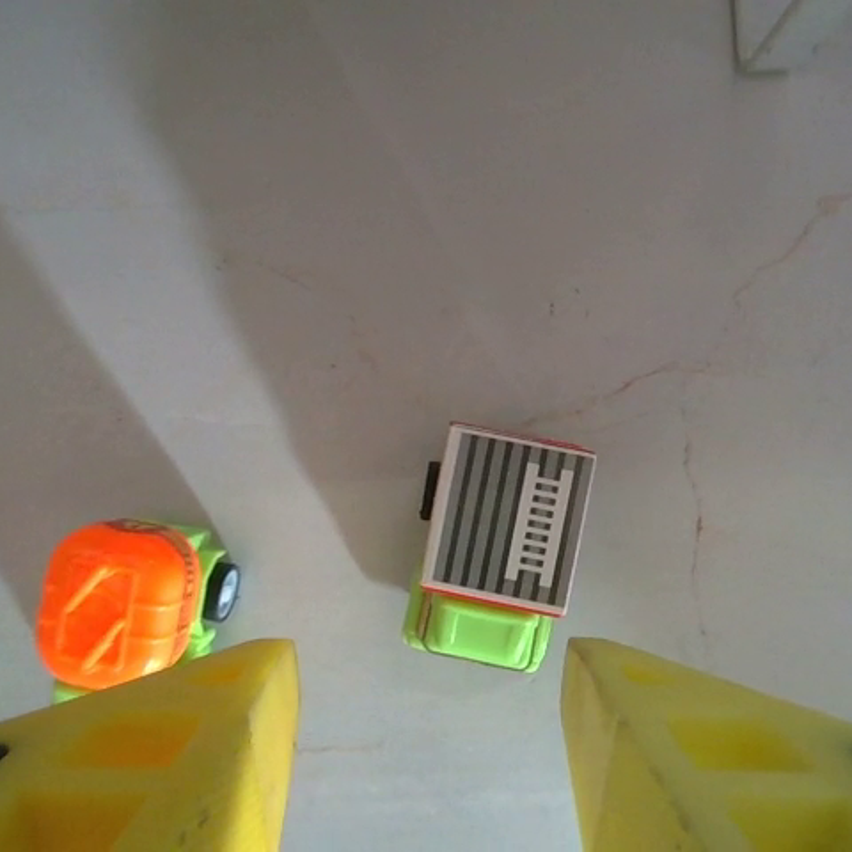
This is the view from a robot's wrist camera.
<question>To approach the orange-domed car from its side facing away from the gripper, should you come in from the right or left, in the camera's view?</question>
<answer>left</answer>
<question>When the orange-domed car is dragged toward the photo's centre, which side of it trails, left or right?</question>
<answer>left</answer>
